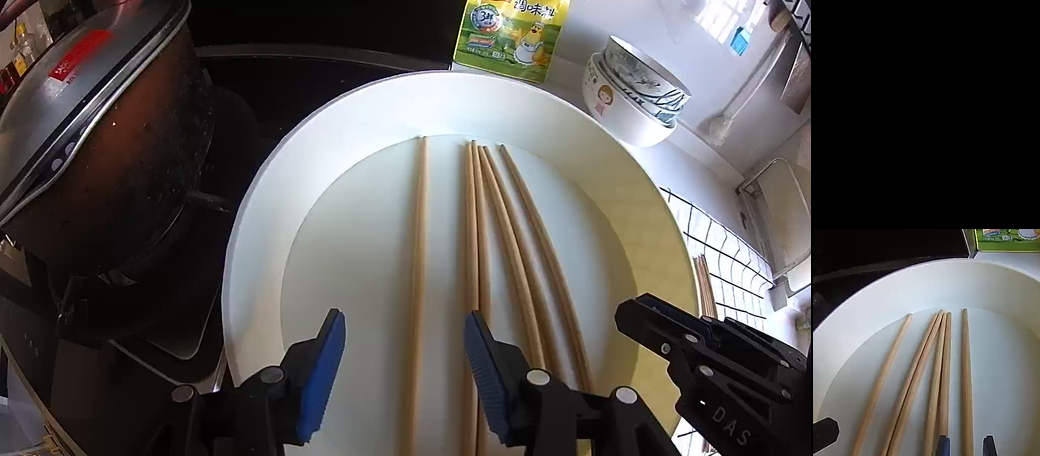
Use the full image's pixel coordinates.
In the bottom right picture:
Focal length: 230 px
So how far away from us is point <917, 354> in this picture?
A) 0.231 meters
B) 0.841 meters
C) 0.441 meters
A
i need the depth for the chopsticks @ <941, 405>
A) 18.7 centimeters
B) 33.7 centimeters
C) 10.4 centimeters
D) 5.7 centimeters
A
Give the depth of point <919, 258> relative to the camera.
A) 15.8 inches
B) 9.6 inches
A
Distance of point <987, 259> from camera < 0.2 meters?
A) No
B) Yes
A
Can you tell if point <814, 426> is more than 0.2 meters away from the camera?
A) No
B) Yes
A
